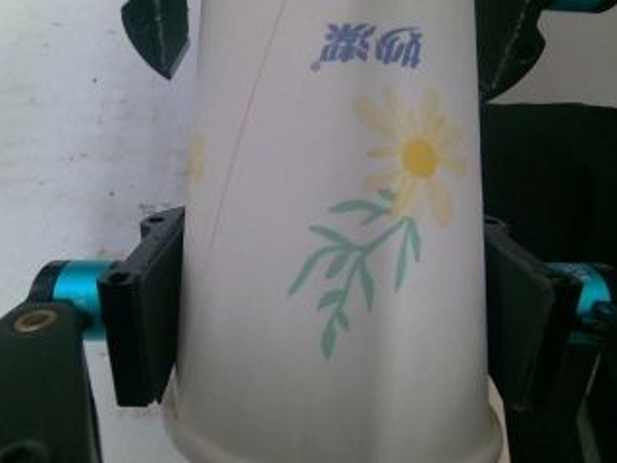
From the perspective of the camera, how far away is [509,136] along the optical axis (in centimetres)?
35.3

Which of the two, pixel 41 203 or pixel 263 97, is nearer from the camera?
pixel 263 97

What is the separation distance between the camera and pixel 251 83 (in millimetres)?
65

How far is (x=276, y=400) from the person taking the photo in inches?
2.47

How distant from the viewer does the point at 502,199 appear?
334 mm

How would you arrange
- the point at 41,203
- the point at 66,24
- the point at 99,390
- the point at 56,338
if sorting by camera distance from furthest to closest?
the point at 66,24 > the point at 41,203 > the point at 99,390 > the point at 56,338

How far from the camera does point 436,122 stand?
67 millimetres

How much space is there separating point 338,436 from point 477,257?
3.6 centimetres

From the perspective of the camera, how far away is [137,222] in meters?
0.210

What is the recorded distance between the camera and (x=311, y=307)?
0.195ft

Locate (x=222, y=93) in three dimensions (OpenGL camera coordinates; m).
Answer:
(-0.014, 0.023, -0.069)

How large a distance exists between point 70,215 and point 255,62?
184 mm

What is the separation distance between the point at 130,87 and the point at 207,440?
216 millimetres

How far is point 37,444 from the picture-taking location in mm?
43

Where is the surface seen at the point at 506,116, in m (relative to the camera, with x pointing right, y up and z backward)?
(0.166, 0.097, -0.362)

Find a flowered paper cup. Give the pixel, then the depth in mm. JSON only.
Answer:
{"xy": [336, 240], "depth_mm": 59}

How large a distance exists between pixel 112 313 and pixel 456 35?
7.3 cm

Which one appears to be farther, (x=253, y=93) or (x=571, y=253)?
(x=571, y=253)
